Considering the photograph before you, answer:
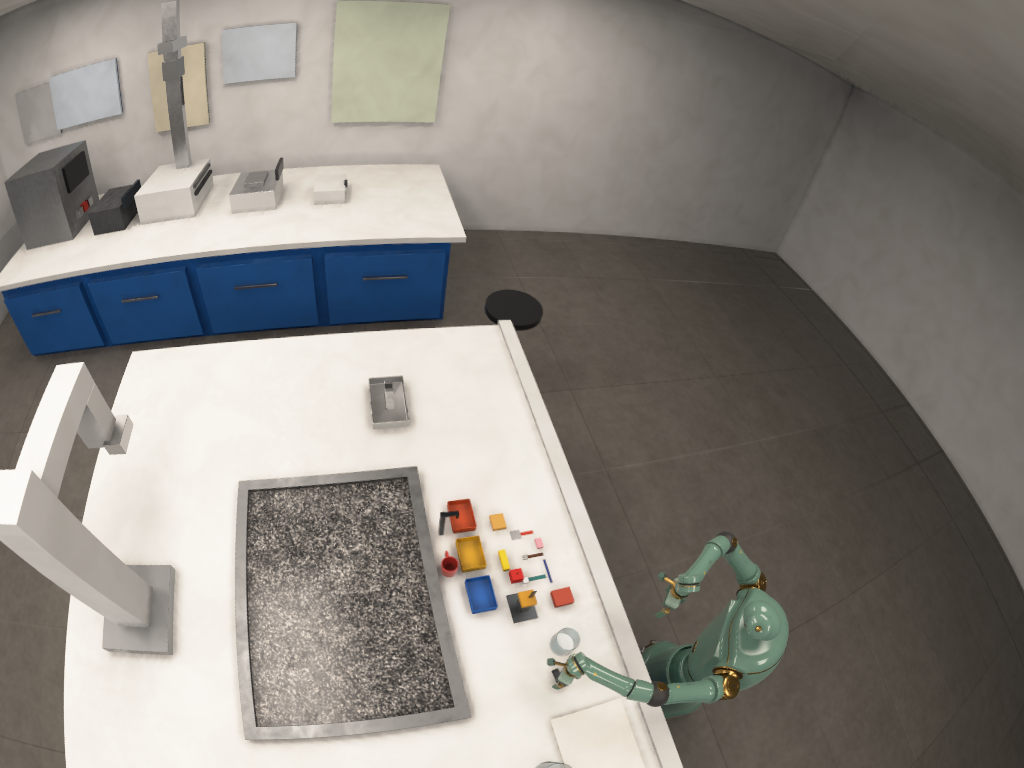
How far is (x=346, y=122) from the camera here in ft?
13.478

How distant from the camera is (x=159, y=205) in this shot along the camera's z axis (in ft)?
10.112

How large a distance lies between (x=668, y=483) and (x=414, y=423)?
205.8cm

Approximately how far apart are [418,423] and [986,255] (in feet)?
21.139

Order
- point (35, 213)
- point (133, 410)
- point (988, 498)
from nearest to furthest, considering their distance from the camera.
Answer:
point (133, 410), point (35, 213), point (988, 498)

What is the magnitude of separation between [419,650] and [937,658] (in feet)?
14.172

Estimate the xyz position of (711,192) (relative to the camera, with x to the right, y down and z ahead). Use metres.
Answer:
(2.756, -2.646, 5.866)

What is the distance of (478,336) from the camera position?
2.816 m

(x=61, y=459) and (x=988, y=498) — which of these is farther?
(x=988, y=498)

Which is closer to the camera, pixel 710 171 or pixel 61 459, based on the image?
pixel 61 459

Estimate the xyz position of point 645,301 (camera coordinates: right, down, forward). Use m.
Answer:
(1.462, -0.903, 5.056)

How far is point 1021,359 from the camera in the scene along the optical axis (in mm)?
3230

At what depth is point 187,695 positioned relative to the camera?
1.208 m

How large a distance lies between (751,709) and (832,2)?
12.420ft

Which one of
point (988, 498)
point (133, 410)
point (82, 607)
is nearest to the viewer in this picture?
point (82, 607)

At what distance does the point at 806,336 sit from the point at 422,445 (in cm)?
531.3

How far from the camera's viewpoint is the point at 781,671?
2431mm

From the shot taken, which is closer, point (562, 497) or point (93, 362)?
point (562, 497)

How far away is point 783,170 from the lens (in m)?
5.796

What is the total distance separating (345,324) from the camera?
396.9 cm

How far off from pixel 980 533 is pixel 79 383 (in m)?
7.488

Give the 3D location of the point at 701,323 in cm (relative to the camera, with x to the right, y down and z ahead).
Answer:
(209.3, -66.8, 498.3)

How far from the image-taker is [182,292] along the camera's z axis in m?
3.141
